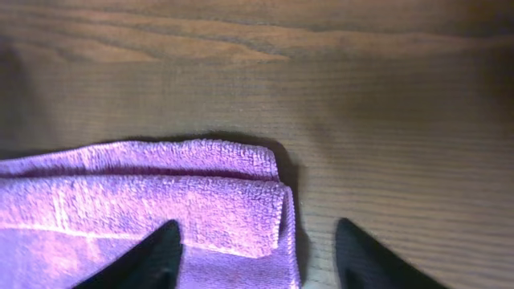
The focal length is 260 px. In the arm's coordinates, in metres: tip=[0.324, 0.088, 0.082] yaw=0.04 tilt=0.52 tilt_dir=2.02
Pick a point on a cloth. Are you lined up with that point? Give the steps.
Cloth: pixel (90, 196)
Going straight down, the gripper lands at: (280, 203)
Offset right in the picture ≈ -0.150 m
Offset up in the picture ≈ -0.003 m
Picture right, in the arm's axes = (cos(yaw), sin(yaw)) = (cos(0.04), sin(0.04)) = (0.999, 0.040)
Picture up, in the arm's axes = (-sin(yaw), cos(yaw)) = (-0.040, 0.999)
Move = offset right * picture right + offset up * picture up = -0.150 * (0.999, 0.040) + (-0.003) * (-0.040, 0.999) = (-0.150, -0.009) m
Goal = tip + move = (0.324, 0.088) + (-0.150, -0.009) = (0.174, 0.079) m
Distance to move = sqrt((-0.150)^2 + (-0.009)^2) = 0.150 m
Lined up (within 0.02 m)? 0.150 >= 0.02, so no
